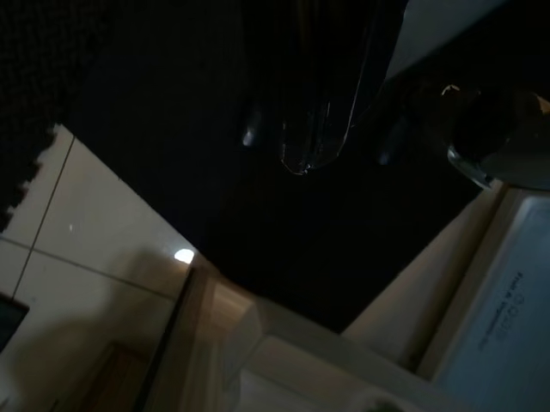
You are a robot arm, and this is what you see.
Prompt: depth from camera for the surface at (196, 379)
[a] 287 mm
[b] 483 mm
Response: a

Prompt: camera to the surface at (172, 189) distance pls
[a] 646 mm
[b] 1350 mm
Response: a

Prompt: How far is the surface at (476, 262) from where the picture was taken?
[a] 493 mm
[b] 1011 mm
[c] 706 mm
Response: c

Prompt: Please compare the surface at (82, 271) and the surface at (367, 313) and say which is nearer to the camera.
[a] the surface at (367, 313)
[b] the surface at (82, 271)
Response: b

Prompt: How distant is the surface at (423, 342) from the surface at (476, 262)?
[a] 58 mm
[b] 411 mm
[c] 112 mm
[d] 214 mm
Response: d

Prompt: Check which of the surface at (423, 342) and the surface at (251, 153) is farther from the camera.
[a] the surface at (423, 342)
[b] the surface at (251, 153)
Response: a

